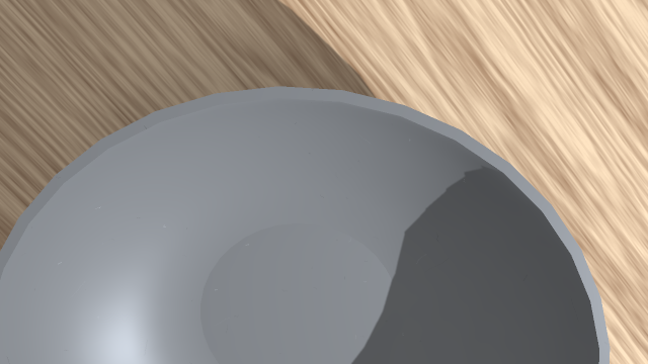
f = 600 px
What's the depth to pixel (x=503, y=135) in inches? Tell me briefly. The picture puts pixel (x=503, y=135) at a depth of 8.2 in.
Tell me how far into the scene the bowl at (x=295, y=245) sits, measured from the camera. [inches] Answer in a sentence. The distance from the camera to the bowl at (x=295, y=245) comes out to 8.5 in.
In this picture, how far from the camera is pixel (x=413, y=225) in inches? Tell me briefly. The distance from the camera to pixel (x=413, y=225) is 8.2 in.
